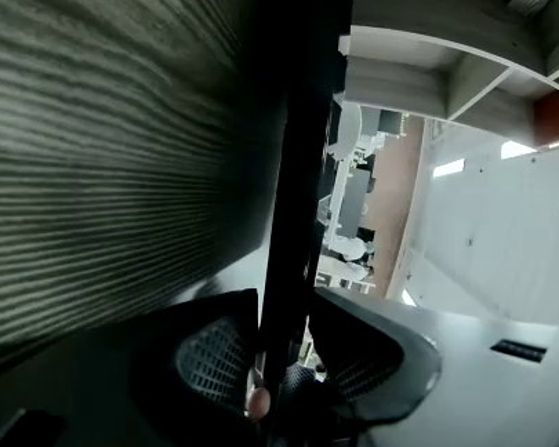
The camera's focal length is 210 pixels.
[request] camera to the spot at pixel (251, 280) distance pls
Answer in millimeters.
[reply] 192 millimeters.
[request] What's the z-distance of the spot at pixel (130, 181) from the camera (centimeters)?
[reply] 5.5 centimeters.
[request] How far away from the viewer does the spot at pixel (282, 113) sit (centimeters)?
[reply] 15.4 centimeters.
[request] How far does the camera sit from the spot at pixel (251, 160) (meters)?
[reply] 0.129 meters.
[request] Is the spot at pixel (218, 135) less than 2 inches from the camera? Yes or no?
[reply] No.
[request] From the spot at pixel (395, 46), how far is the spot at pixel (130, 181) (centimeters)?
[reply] 56.8 centimeters.
